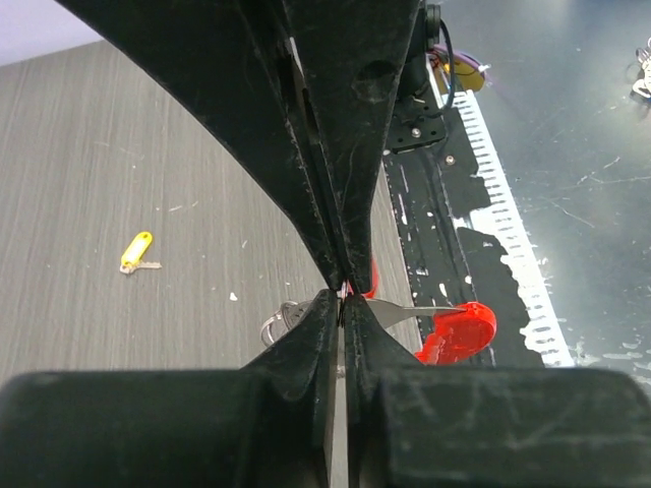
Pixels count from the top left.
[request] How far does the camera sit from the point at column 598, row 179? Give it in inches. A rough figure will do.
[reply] I'd estimate 18 inches.
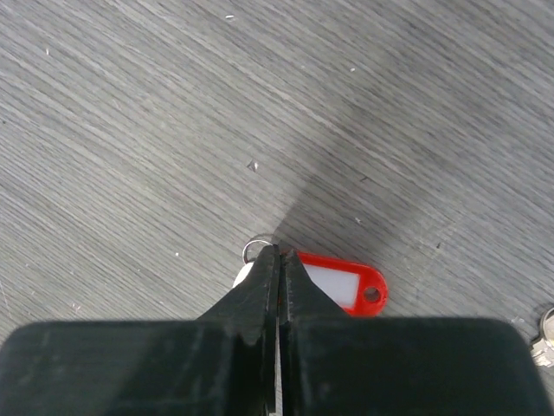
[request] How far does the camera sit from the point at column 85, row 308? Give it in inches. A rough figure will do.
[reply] I'd estimate 7 inches.
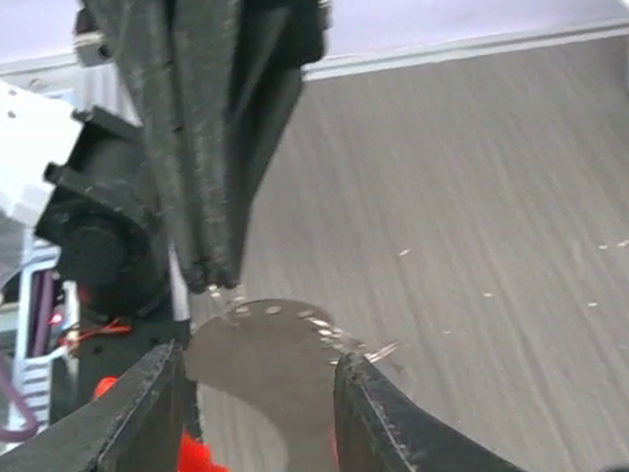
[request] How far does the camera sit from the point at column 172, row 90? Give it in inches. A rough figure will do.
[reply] I'd estimate 6 inches.
